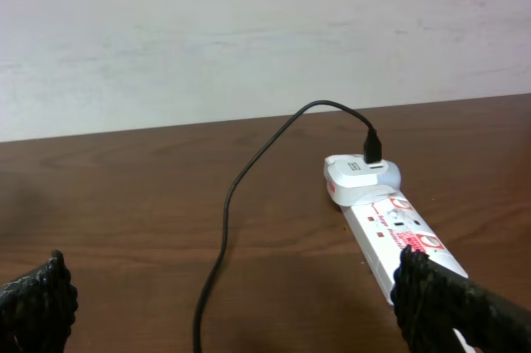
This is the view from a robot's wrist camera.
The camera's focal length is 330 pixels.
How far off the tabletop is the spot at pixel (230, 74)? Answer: 86 mm
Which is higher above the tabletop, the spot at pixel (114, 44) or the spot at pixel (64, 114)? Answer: the spot at pixel (114, 44)
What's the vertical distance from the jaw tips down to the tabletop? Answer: 169 mm
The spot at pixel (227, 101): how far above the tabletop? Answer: 36 mm
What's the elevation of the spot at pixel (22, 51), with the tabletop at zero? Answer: 167 mm
